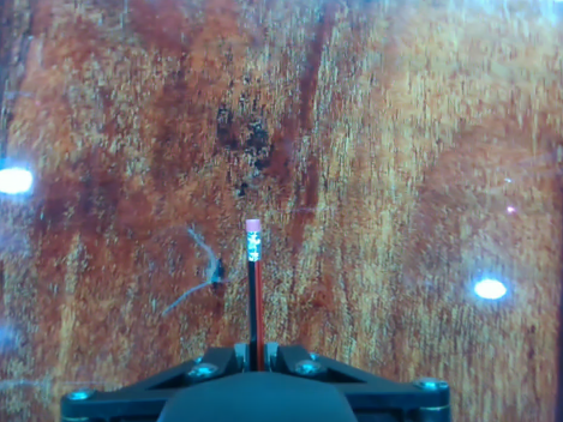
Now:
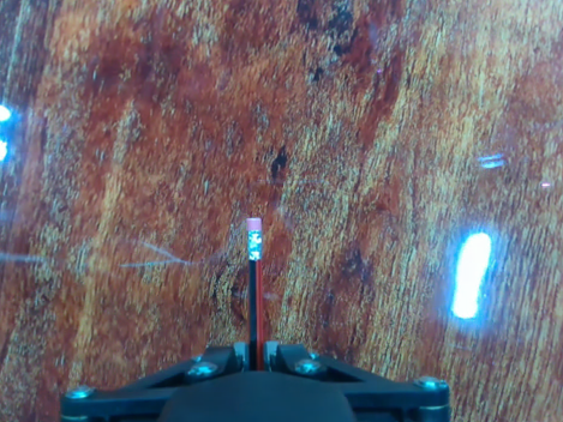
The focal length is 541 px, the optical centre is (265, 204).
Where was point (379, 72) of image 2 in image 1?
[299, 180]
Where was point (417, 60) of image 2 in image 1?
[330, 166]
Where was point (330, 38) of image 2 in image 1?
[250, 156]
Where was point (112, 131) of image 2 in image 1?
[62, 265]
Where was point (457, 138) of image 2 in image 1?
[378, 232]
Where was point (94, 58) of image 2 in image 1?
[39, 200]
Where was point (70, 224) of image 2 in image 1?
[32, 355]
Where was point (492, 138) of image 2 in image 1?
[410, 228]
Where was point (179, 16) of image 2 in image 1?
[112, 153]
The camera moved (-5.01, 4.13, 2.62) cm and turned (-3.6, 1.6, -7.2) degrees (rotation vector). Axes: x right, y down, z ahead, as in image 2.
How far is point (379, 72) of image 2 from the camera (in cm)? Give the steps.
Same point in image 1: (299, 180)
Lens distortion: small
With the camera's turn undone = (299, 180) rotated by (3.6, -1.6, 7.2) degrees = (289, 149)
Disparity in x = 289 - 379 = -90 px
Pixels from centre = 289 - 265 = 24 px
Depth = (focal length * move right - pixels from centre * move ahead) / disparity = (541 * (-5.01) - 24 * 2.62) / (-90) = (-2710.41 - 62.88) / (-90) = -2773.29 / (-90) = 30.8 cm
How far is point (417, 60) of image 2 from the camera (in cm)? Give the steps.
Same point in image 1: (330, 166)
Lens distortion: small
With the camera's turn undone = (330, 166) rotated by (3.6, -1.6, 7.2) degrees = (321, 139)
Disparity in x = 321 - 417 = -96 px
Pixels from centre = 321 - 265 = 56 px
Depth = (focal length * move right - pixels from centre * move ahead) / disparity = (541 * (-5.01) - 56 * 2.62) / (-96) = (-2710.41 - 146.72) / (-96) = -2857.13 / (-96) = 29.8 cm
